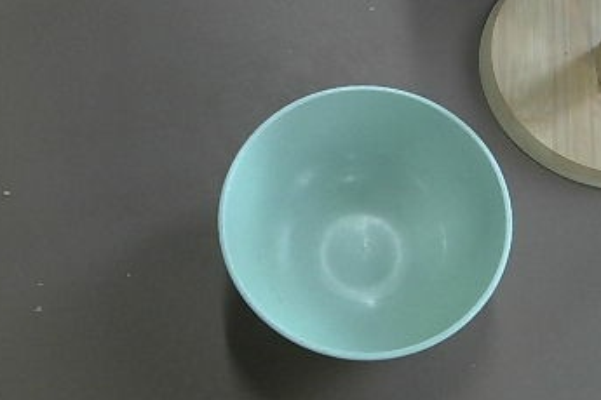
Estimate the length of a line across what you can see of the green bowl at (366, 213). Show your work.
True size ≈ 13.2 cm
Edge pixels: (220, 223), (511, 223)
Size in the image = 511 - 220 = 291 px
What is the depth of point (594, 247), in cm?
42.6
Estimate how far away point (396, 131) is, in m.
0.399
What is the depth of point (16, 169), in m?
0.430
